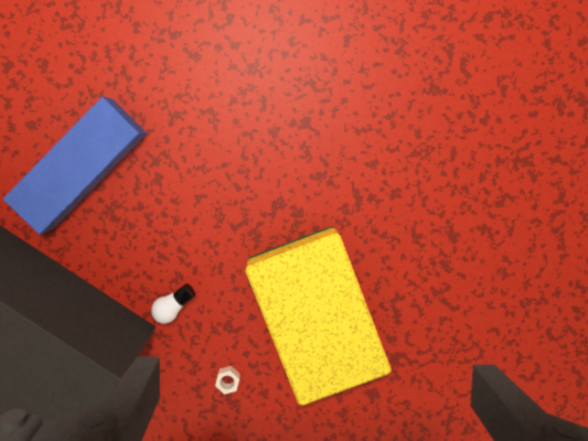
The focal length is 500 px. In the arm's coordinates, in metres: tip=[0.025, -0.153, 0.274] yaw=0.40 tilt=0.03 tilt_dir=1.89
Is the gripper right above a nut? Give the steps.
Nut: at (224, 386)
Going straight down, the gripper lands at: (288, 218)
Gap right in the image ≈ -0.045 m
Gap up in the image ≈ -0.127 m
Image right, in the arm's axes = (cos(yaw), sin(yaw)) = (cos(0.40), sin(0.40)) = (0.921, 0.389)
Image up, in the arm's axes = (-sin(yaw), cos(yaw)) = (-0.389, 0.921)
Move = gap right × image right + gap up × image up = -0.045 × (0.921, 0.389) + (-0.127) × (-0.389, 0.921) = (0.008, -0.134) m
Goal = tip + move = (0.025, -0.153) + (0.008, -0.134) = (0.033, -0.287) m
Distance to move = √(0.008² + (-0.134)²) = 0.134 m
Lined up (within 0.02 m)? 0.134 ≥ 0.02, so no
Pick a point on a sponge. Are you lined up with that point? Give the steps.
Sponge: at (317, 315)
Going straight down, the gripper lands at: (288, 218)
Gap right in the image ≈ 0.020 m
Gap up in the image ≈ -0.063 m
Image right, in the arm's axes = (cos(yaw), sin(yaw)) = (cos(0.40), sin(0.40)) = (0.921, 0.389)
Image up, in the arm's axes = (-sin(yaw), cos(yaw)) = (-0.389, 0.921)
Move = gap right × image right + gap up × image up = 0.020 × (0.921, 0.389) + (-0.063) × (-0.389, 0.921) = (0.043, -0.050) m
Goal = tip + move = (0.025, -0.153) + (0.043, -0.050) = (0.068, -0.203) m
Distance to move = √(0.043² + (-0.050)²) = 0.066 m
Lined up (within 0.02 m)? 0.066 ≥ 0.02, so no
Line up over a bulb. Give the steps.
Bulb: at (171, 304)
Going straight down, the gripper lands at: (288, 218)
Gap right in the image ≈ -0.083 m
Gap up in the image ≈ -0.062 m
Image right, in the arm's axes = (cos(yaw), sin(yaw)) = (cos(0.40), sin(0.40)) = (0.921, 0.389)
Image up, in the arm's axes = (-sin(yaw), cos(yaw)) = (-0.389, 0.921)
Move = gap right × image right + gap up × image up = -0.083 × (0.921, 0.389) + (-0.062) × (-0.389, 0.921) = (-0.052, -0.089) m
Goal = tip + move = (0.025, -0.153) + (-0.052, -0.089) = (-0.027, -0.242) m
Distance to move = √((-0.052)² + (-0.089)²) = 0.103 m
Lined up before moving (within 0.02 m)? 0.103 ≥ 0.02, so no
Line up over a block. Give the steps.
Block: at (74, 165)
Going straight down, the gripper lands at: (288, 218)
Gap right in the image ≈ -0.148 m
Gap up in the image ≈ 0.037 m
Image right, in the arm's axes = (cos(yaw), sin(yaw)) = (cos(0.40), sin(0.40)) = (0.921, 0.389)
Image up, in the arm's axes = (-sin(yaw), cos(yaw)) = (-0.389, 0.921)
Move = gap right × image right + gap up × image up = -0.148 × (0.921, 0.389) + 0.037 × (-0.389, 0.921) = (-0.151, -0.023) m
Goal = tip + move = (0.025, -0.153) + (-0.151, -0.023) = (-0.126, -0.176) m
Distance to move = √((-0.151)² + (-0.023)²) = 0.153 m
Lined up before moving (within 0.02 m)? 0.153 ≥ 0.02, so no
